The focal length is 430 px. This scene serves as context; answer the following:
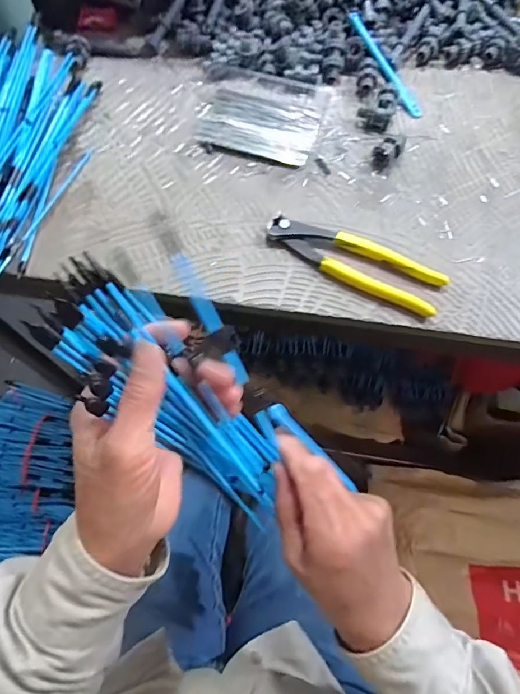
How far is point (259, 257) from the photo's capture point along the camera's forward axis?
0.40 m

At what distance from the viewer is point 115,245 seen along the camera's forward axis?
1.305ft

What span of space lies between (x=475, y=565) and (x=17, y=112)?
38.20 inches

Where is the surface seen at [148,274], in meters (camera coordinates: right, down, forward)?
(-0.100, -0.065, 0.385)

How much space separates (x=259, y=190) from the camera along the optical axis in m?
0.43

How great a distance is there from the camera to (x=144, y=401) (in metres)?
0.22

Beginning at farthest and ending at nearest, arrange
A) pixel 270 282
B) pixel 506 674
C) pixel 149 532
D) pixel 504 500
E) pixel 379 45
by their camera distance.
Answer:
1. pixel 504 500
2. pixel 379 45
3. pixel 270 282
4. pixel 506 674
5. pixel 149 532

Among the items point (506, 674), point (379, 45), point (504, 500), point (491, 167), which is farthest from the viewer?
point (504, 500)

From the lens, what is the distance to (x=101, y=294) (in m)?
0.23

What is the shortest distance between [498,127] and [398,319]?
27.5cm

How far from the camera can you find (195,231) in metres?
0.41

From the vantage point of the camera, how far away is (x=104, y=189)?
0.43 metres

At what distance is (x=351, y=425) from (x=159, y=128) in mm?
693

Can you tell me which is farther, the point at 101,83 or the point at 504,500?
the point at 504,500

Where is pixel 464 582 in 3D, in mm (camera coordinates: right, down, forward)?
(379, 436, 793)

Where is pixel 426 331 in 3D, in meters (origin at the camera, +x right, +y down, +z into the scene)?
(0.144, -0.014, 0.372)

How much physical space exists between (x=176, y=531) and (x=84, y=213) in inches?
13.90

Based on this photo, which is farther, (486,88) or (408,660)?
(486,88)

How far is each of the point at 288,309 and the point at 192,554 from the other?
0.30 meters

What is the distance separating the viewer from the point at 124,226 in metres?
0.41

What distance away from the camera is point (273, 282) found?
15.33 inches

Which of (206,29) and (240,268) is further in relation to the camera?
(206,29)

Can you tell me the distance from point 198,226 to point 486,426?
0.76 m
